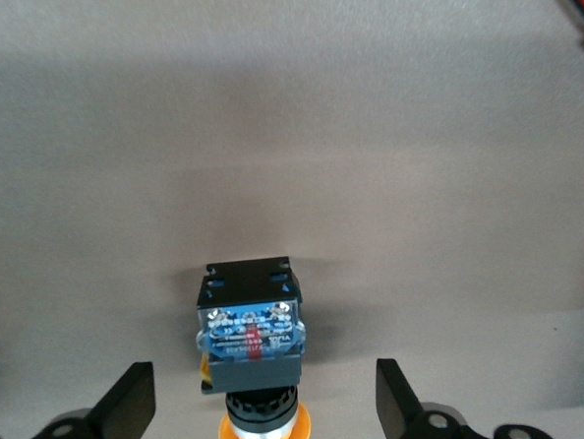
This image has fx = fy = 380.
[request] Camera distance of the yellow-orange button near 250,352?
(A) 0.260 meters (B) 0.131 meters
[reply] B
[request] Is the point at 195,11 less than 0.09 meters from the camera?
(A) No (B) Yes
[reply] A
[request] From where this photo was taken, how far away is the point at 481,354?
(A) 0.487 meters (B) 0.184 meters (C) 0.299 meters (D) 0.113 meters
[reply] B
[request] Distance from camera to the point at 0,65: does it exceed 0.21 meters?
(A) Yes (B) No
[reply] B
